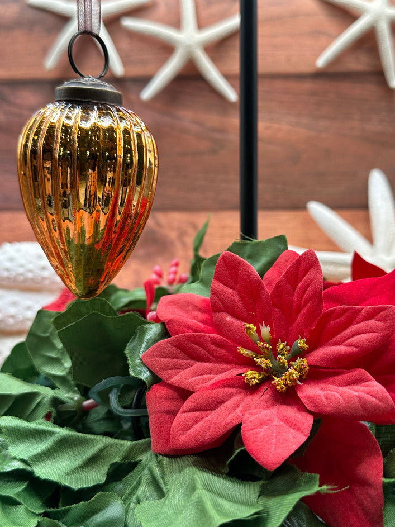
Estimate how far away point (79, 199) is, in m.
0.217
